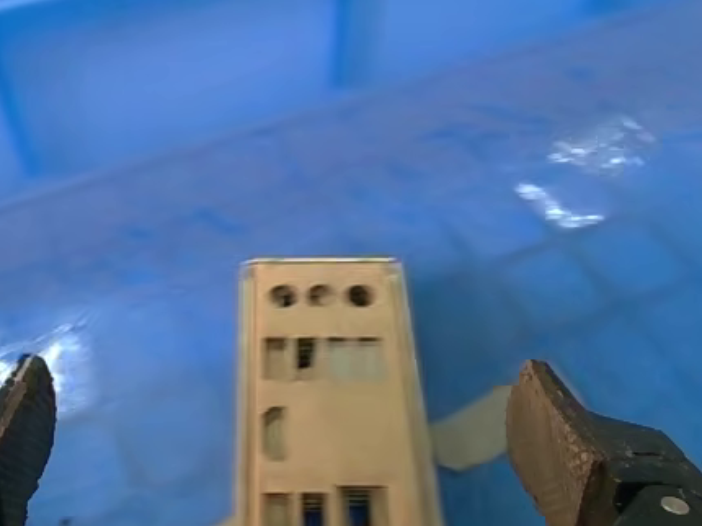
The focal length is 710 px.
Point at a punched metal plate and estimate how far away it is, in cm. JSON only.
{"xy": [340, 481], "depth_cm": 19.2}
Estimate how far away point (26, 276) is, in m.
0.267
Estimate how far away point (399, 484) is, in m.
0.190
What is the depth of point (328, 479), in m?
0.192
